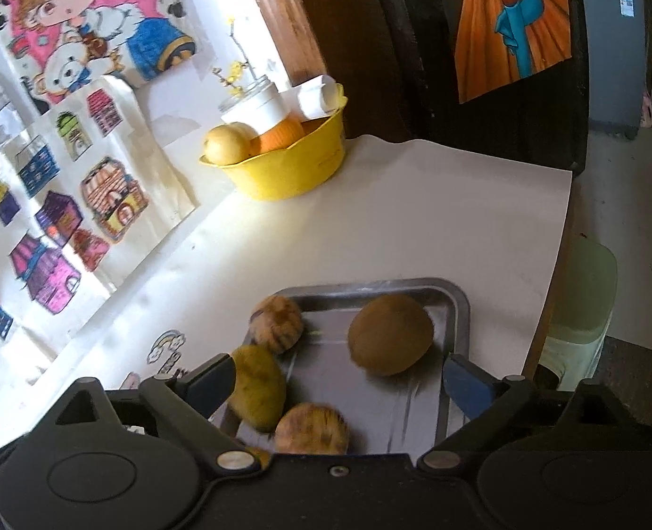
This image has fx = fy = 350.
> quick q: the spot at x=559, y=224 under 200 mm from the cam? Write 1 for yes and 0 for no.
0
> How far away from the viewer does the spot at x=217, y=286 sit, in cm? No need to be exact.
about 41 cm
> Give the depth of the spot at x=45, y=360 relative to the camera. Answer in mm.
about 352 mm
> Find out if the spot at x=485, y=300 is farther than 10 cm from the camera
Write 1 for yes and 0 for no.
1
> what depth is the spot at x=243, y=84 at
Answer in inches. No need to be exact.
about 17 in
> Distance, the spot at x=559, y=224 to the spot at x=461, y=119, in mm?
about 511 mm
